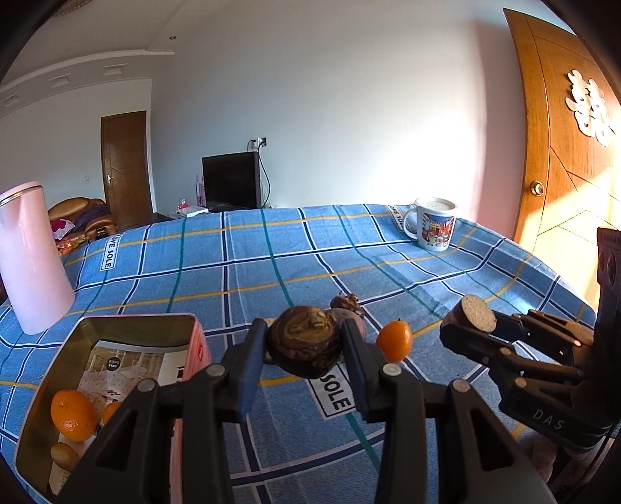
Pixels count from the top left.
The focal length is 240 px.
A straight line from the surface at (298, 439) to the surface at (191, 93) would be 3079 mm long.
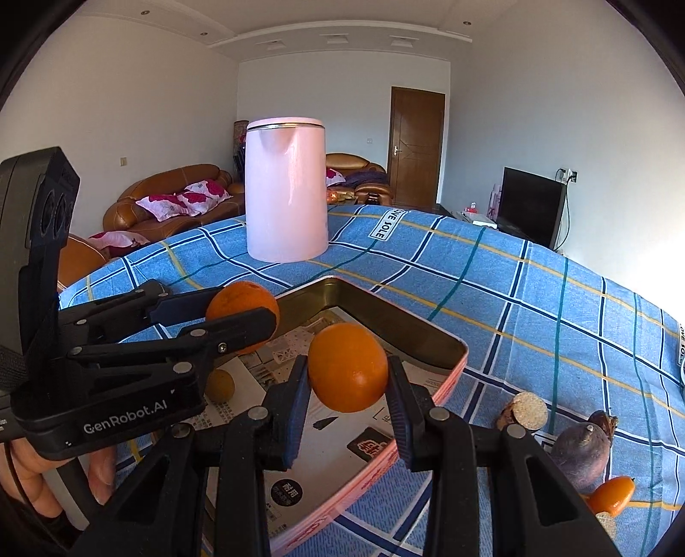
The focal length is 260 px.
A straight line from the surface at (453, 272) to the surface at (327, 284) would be 197 mm long.
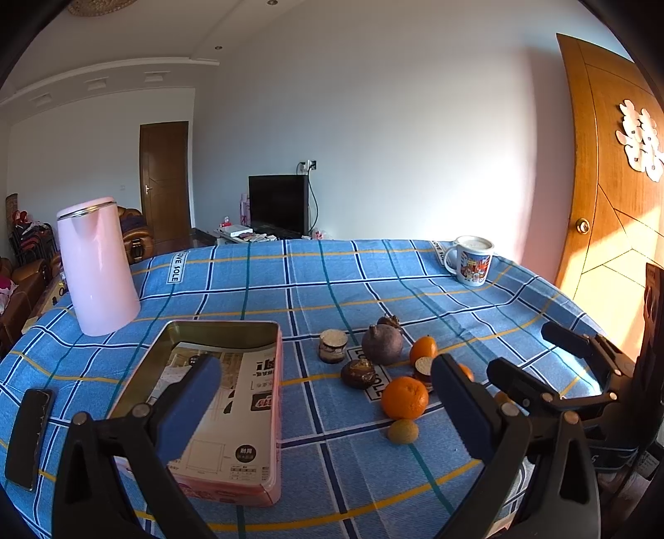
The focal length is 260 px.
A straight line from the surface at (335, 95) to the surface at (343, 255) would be 1501 mm long.
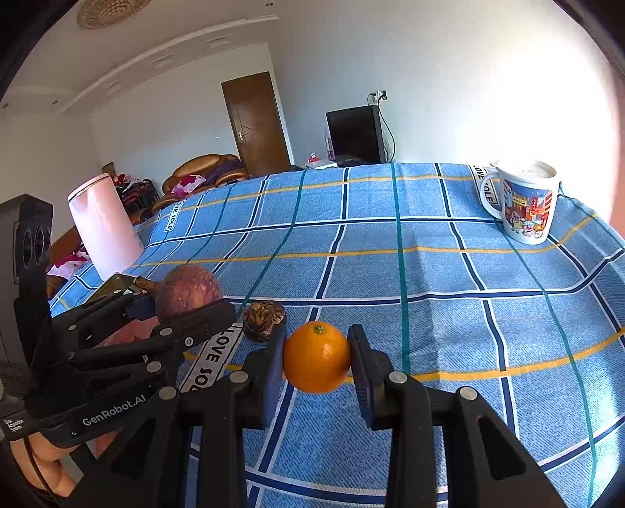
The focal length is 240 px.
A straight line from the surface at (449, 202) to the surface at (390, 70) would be 1432 mm long.
